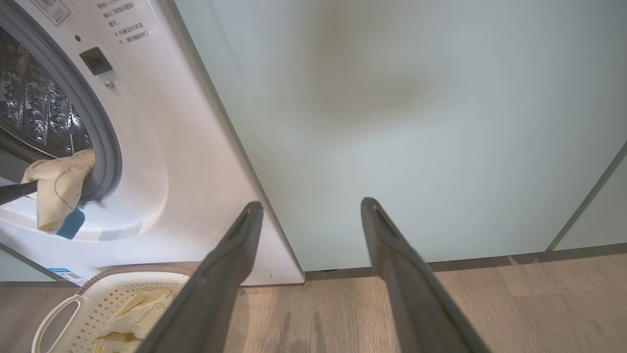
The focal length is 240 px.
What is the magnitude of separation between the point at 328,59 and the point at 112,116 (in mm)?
250

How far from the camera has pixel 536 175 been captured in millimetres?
278

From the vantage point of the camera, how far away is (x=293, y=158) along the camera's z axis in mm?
269

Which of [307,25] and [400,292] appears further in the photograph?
[307,25]

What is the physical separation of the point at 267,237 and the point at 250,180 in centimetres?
12.4

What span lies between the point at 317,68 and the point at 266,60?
43mm

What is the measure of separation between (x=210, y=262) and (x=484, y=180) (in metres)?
0.316

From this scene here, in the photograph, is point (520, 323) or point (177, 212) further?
point (520, 323)

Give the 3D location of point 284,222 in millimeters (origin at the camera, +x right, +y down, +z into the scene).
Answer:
(-44, 66, 349)

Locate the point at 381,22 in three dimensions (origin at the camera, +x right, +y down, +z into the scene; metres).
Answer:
(0.051, -0.117, 0.178)

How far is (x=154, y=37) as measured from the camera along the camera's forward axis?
18.9cm

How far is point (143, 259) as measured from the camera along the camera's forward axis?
1.464ft

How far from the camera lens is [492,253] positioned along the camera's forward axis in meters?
0.393

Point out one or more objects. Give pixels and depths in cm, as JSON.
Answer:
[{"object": "washing machine", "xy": [161, 147], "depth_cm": 26.4}, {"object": "basket", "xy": [93, 294], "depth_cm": 45.9}]

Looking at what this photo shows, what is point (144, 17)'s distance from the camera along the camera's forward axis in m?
0.178

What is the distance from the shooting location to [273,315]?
0.482 m

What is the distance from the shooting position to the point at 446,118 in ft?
0.760
